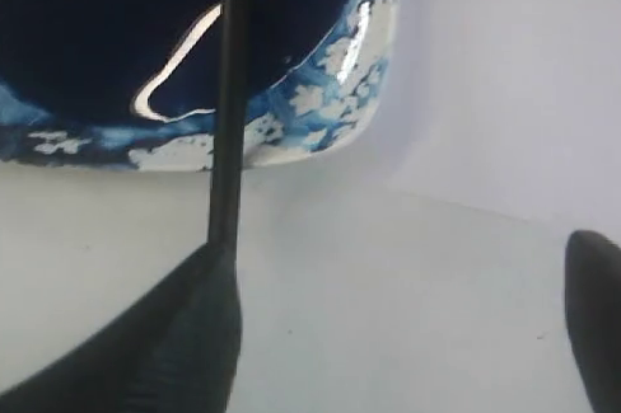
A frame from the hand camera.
**State the lateral offset of the brush at x=227, y=56 with respect to the gripper tips.
A: right 7.0 centimetres B: left 7.0 centimetres**
B

**Where is the brush at x=227, y=56 vertically relative to where my hand is pointing, in the wrist camera image?**
up 0.4 centimetres

**How far ahead of the fingertips, in the direction they point, is the brush at x=227, y=56?
A: 16.6 centimetres B: 34.2 centimetres**
A

